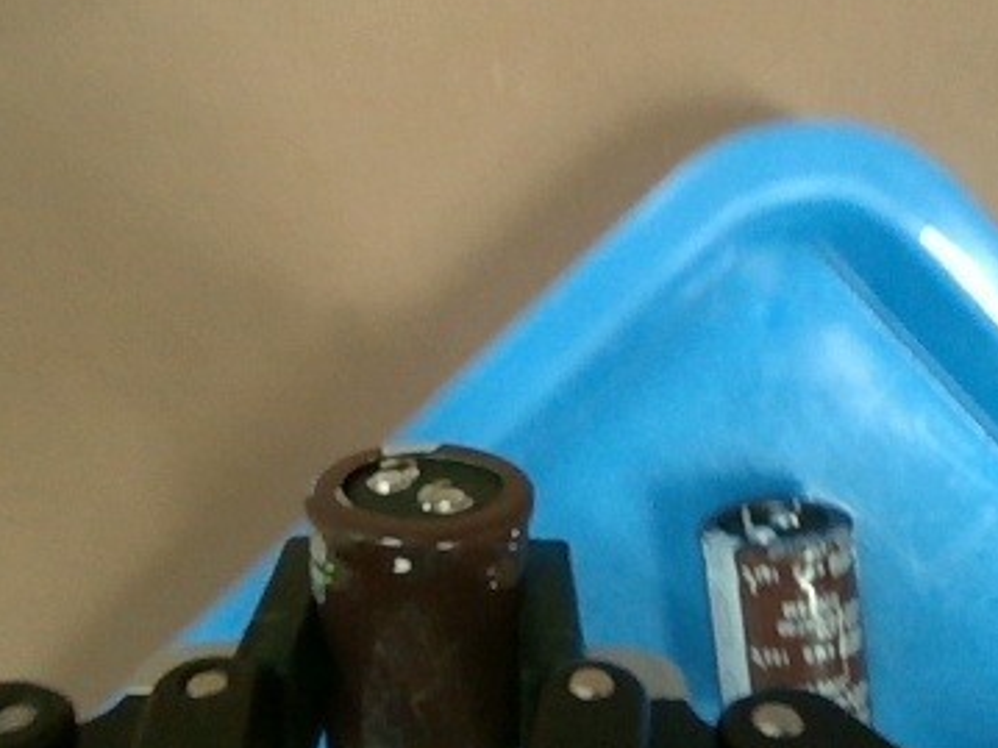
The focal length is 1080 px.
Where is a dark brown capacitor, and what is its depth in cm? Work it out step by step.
Location: (418, 529)
Opposite edges: (337, 667), (515, 667)
Size in the image = 515 − 337 = 178 px
Physical size ≈ 2.2 cm
Depth = focal length × physical size ÷ size in the image = 1080 × 2.2 ÷ 178 = 13.3 cm
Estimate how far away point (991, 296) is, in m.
0.193
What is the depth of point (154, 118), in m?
0.228
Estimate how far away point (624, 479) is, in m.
0.229
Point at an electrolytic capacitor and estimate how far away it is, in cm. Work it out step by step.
Location: (782, 590)
Opposite edges: (712, 621), (859, 606)
Size in the image = √((859 − 712)² + (621 − 606)²) = 148 px
Physical size ≈ 2.8 cm
Depth = focal length × physical size ÷ size in the image = 1080 × 2.8 ÷ 148 = 20.4 cm
